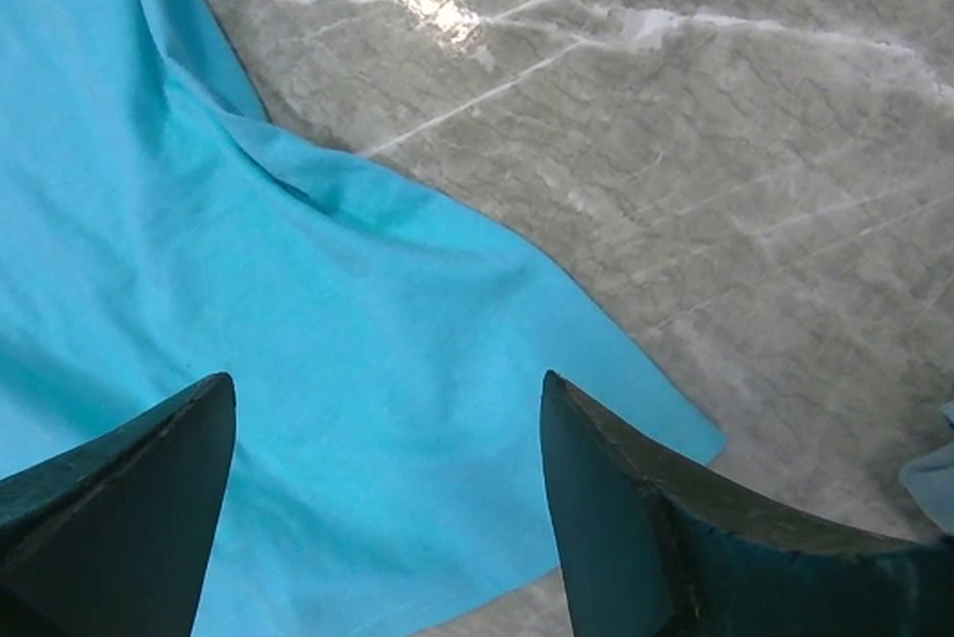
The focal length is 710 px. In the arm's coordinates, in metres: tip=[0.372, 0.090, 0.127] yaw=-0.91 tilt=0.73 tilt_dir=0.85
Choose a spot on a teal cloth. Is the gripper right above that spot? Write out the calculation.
Teal cloth: at (73, 222)
Going straight down, the gripper lands at: (450, 306)
Offset right in the picture ≈ -0.151 m
Offset up in the picture ≈ 0.030 m
Picture right, in the arm's axes = (cos(yaw), sin(yaw)) = (cos(-0.91), sin(-0.91)) = (0.614, -0.790)
Picture up, in the arm's axes = (-sin(yaw), cos(yaw)) = (0.790, 0.614)
Move = offset right * picture right + offset up * picture up = -0.151 * (0.614, -0.790) + 0.030 * (0.790, 0.614) = (-0.069, 0.138) m
Target = tip + move = (0.372, 0.090) + (-0.069, 0.138) = (0.303, 0.228) m
Distance to move = sqrt((-0.069)^2 + 0.138^2) = 0.154 m
Lined up (within 0.02 m)? 0.154 >= 0.02, so no
